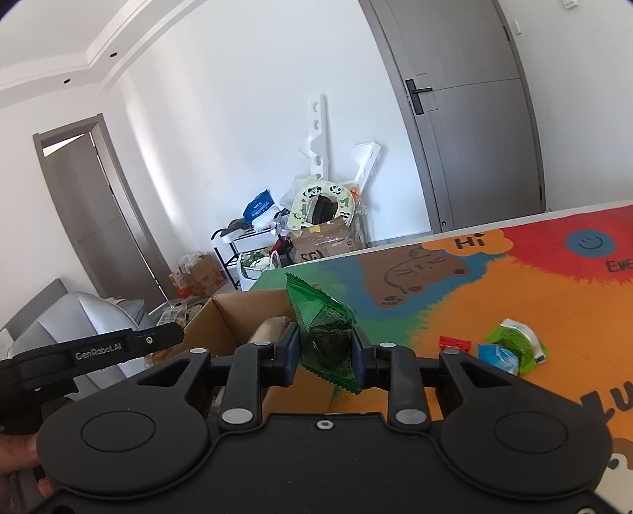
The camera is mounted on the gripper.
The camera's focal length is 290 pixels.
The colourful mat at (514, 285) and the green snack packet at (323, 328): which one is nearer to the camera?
the green snack packet
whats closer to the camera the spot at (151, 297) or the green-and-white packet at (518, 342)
the green-and-white packet at (518, 342)
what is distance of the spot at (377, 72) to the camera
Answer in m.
1.50 m
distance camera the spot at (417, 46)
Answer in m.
1.35 m
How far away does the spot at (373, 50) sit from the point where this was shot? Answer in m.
1.43 m
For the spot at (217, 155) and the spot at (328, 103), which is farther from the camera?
the spot at (217, 155)
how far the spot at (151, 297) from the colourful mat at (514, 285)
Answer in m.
2.98 m
